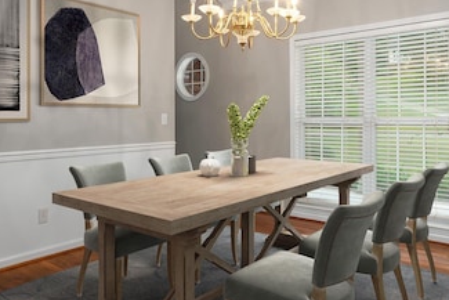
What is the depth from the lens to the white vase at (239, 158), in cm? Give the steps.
Edges: (240, 140), (240, 176)
Real size parallel to the image plane ≈ 24.5 cm
Size in pixels = 176 − 140 = 36 px
Focal length ≈ 430 px
Distance from the camera = focal length × real size / size in pixels = 430 × 24.5 / 36 = 292.6 cm
